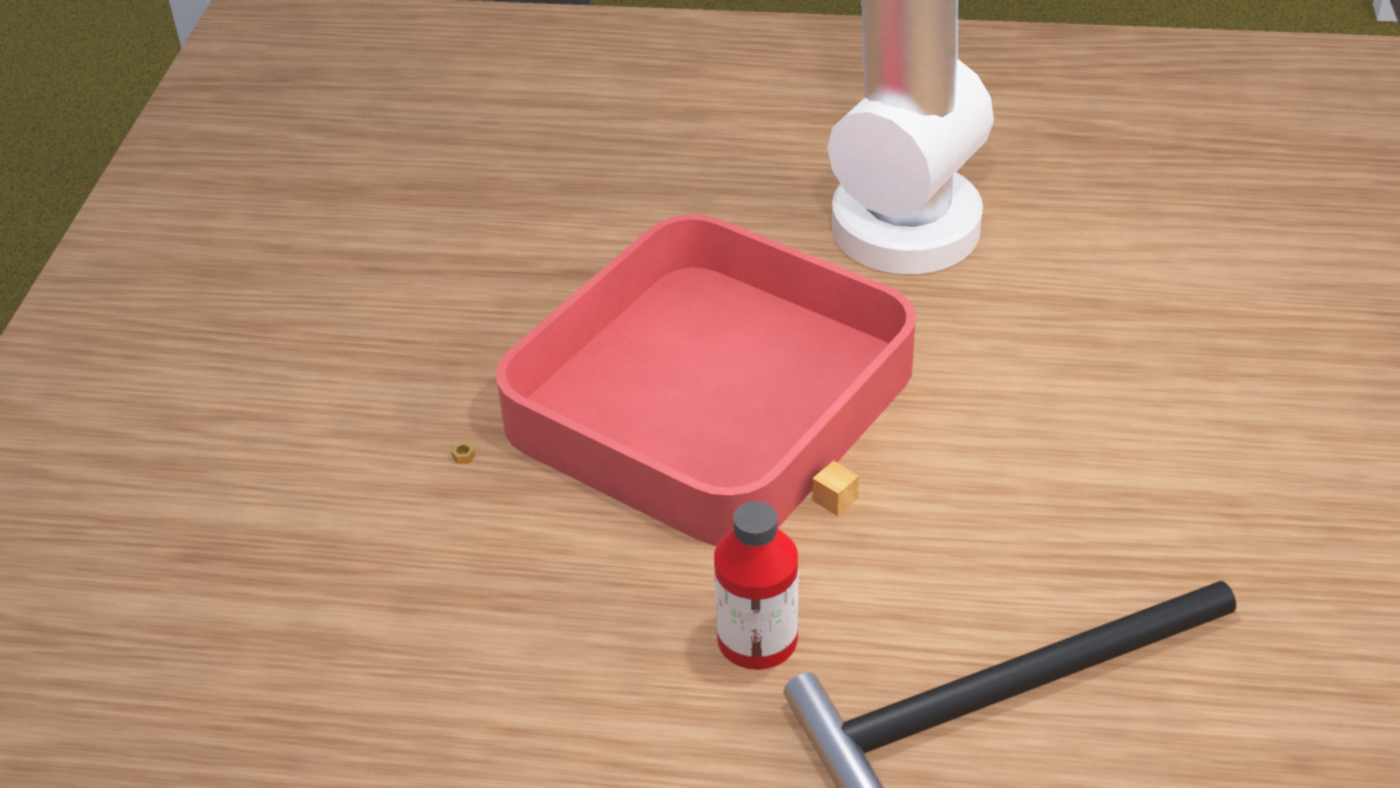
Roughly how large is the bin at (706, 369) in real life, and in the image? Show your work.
Actual size ~ 27.3 cm
Opposite edges: (566, 300), (854, 443)
Size in pixels = sqrt((854 - 566)**2 + (443 - 300)**2) = 322 px
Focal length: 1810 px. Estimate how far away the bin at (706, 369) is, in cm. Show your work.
Distance = focal length * actual size / size in pixels = 1810 * 27.3 / 322 = 153.5 cm
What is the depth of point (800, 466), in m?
1.383
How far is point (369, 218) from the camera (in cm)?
170.3
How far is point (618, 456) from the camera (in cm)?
138.4
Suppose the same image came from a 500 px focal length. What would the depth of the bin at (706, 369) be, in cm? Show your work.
Distance = focal length * actual size / size in pixels = 500 * 27.3 / 322 = 42.4 cm
